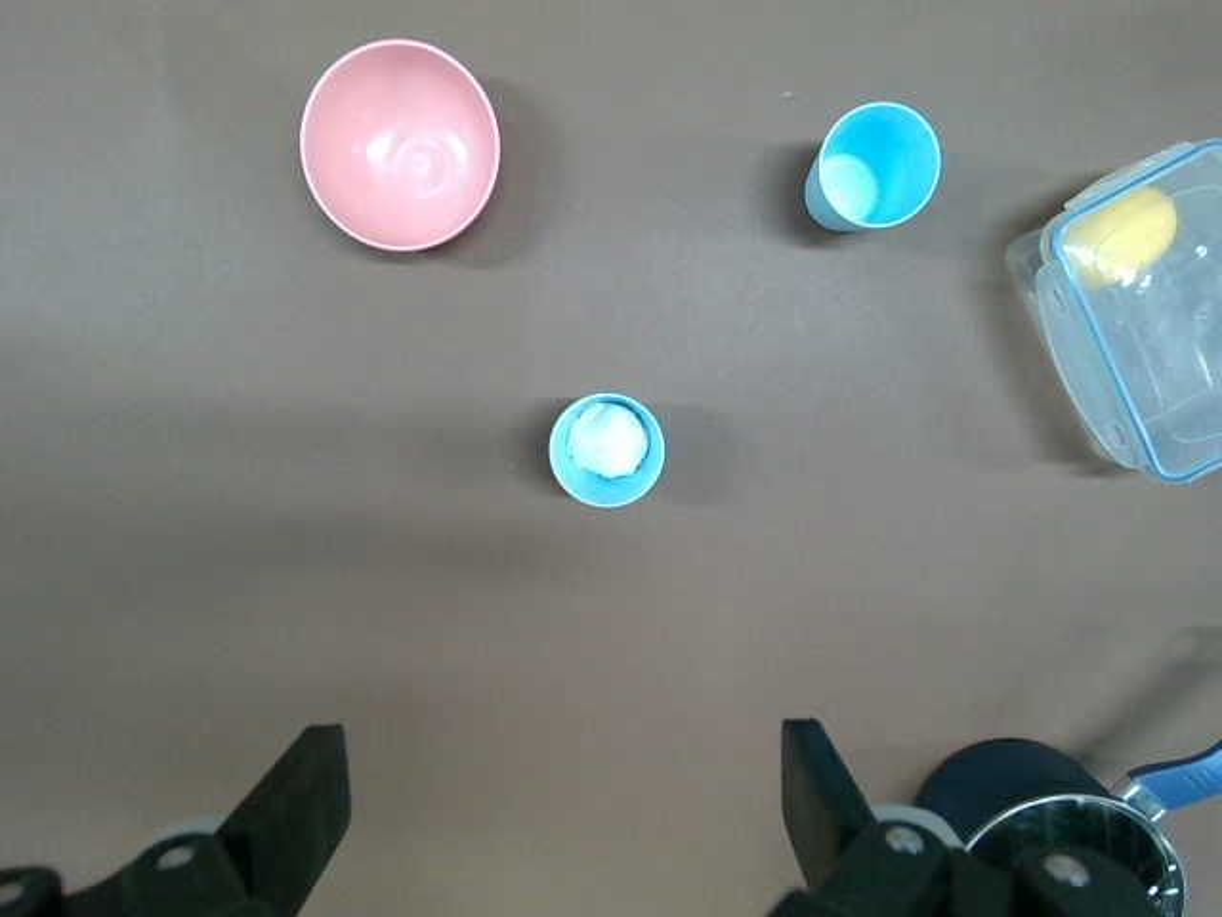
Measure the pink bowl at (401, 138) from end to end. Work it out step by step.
Real size ≈ 13.4 cm
Opposite edges: (400, 41), (400, 249)
Size in pixels = 249 - 41 = 208 px
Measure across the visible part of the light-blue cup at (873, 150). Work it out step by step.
Real size ≈ 8.4 cm
Opposite edges: (873, 104), (873, 228)
Size in pixels = 228 - 104 = 124 px
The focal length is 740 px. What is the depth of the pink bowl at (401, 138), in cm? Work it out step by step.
Distance = focal length · real size / size in pixels = 740 · 13.4 / 208 = 47.7 cm
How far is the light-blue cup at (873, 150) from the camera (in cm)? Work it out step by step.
Distance = focal length · real size / size in pixels = 740 · 8.4 / 124 = 50.1 cm
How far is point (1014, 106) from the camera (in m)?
0.527
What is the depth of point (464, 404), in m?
0.565
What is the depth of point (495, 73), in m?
0.527
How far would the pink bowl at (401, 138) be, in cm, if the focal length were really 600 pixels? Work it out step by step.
Distance = focal length · real size / size in pixels = 600 · 13.4 / 208 = 38.7 cm
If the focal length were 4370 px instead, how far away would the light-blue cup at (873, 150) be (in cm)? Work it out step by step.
Distance = focal length · real size / size in pixels = 4370 · 8.4 / 124 = 296.0 cm
